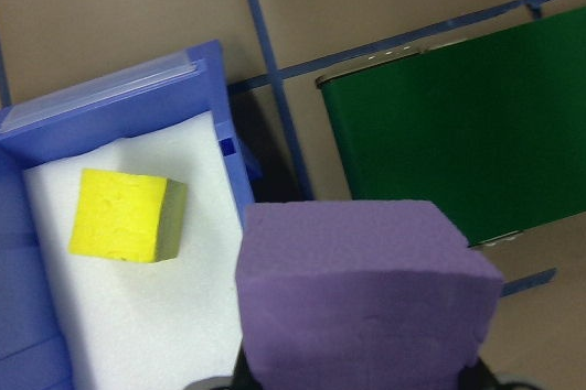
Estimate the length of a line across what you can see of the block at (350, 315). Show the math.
Real size ≈ 5.8 cm
Opposite edges: (241, 315), (492, 315)
Size in the image = 492 - 241 = 251 px
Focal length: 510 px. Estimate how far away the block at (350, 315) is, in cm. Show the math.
Depth = focal length · real size / size in the image = 510 · 5.8 / 251 = 11.8 cm
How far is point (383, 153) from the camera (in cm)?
38.3
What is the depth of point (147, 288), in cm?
41.2
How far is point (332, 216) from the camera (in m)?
0.145
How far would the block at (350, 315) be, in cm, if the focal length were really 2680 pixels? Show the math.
Depth = focal length · real size / size in the image = 2680 · 5.8 / 251 = 61.9 cm
